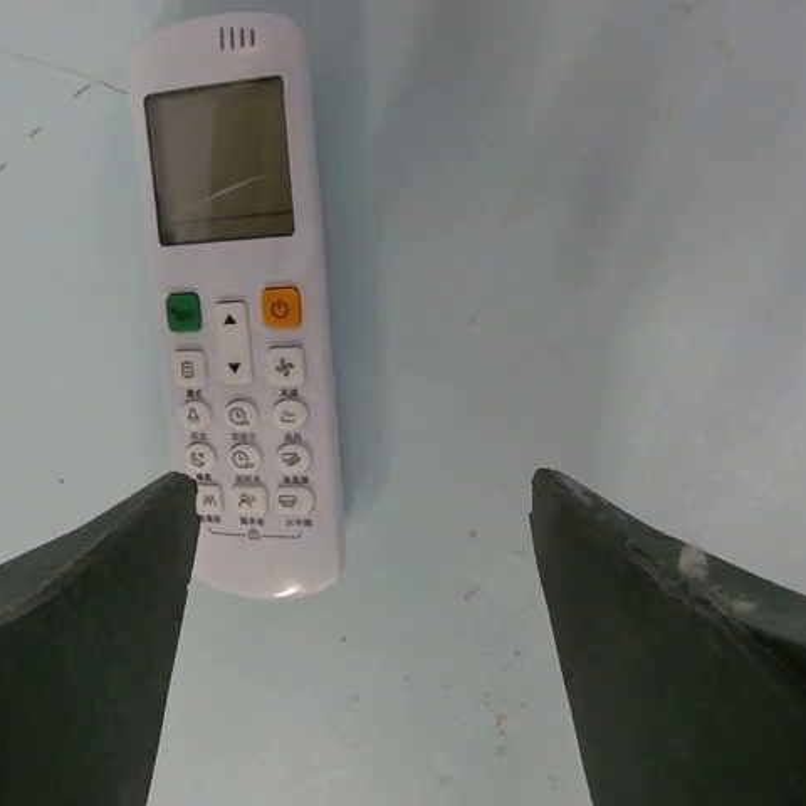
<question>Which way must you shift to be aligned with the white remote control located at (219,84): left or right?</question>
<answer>left</answer>
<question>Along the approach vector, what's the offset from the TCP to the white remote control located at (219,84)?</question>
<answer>8.1 cm</answer>
